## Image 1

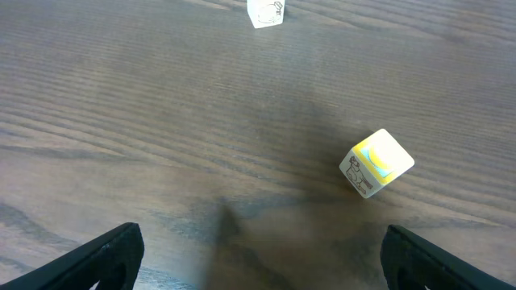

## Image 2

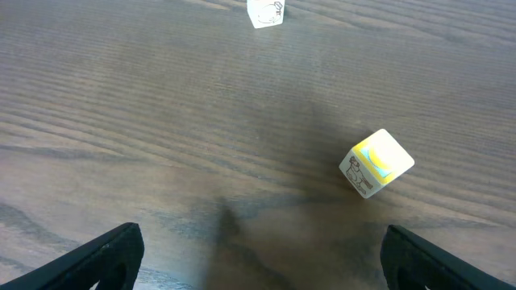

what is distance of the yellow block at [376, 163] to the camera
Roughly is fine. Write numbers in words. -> one hundred sixty-two millimetres
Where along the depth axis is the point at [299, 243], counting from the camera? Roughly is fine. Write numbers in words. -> one hundred seventy-one millimetres
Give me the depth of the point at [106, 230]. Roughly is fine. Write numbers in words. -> one hundred seventy-three millimetres
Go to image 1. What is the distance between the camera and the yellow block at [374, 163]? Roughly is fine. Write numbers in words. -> one hundred sixty-two millimetres
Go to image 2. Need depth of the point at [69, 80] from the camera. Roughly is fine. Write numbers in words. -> two hundred twenty-nine millimetres
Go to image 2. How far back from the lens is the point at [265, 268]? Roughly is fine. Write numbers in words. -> one hundred sixty-four millimetres
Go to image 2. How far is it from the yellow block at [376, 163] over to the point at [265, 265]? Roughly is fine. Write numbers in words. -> ninety-five millimetres
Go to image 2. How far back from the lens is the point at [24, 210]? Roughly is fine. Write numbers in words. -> one hundred seventy-eight millimetres
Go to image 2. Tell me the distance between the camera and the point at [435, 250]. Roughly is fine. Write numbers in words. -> seventy-two millimetres
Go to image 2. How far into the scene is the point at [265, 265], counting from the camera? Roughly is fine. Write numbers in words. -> one hundred sixty-five millimetres
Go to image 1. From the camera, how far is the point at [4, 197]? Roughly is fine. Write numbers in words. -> one hundred eighty-two millimetres
